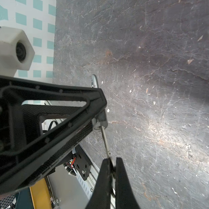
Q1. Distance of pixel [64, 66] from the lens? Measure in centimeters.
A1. 39.5 cm.

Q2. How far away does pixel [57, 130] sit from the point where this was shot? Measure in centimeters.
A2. 7.6 cm.

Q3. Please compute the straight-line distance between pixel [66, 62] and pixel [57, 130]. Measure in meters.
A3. 0.347 m.

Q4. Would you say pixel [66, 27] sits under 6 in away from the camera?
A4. No.

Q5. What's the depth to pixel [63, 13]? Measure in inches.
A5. 14.4 in.

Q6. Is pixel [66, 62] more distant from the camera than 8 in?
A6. Yes.

